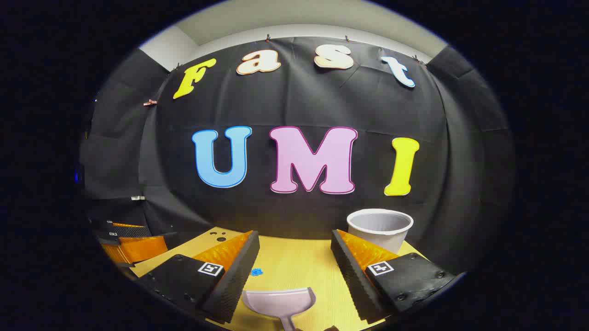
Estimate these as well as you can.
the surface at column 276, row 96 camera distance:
23.1 inches
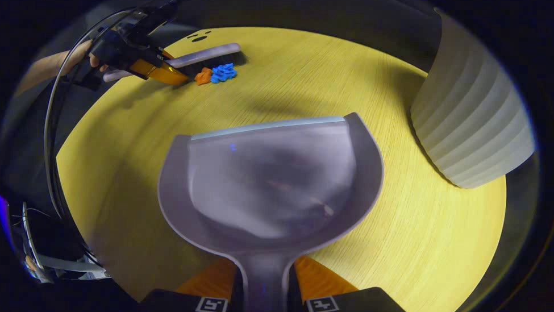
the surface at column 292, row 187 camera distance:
6.7 inches
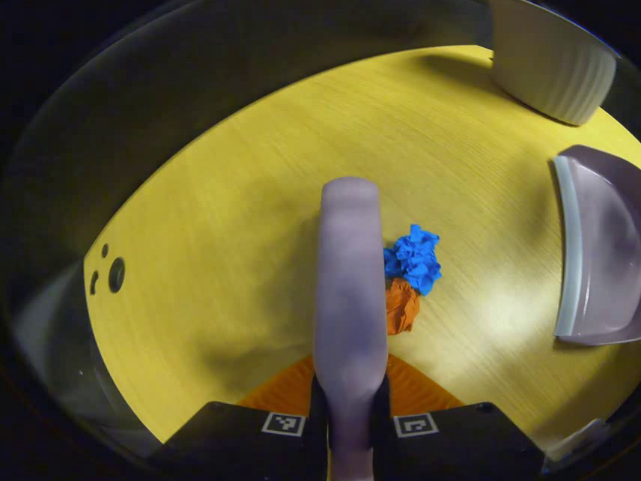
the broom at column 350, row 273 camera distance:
4.6 inches
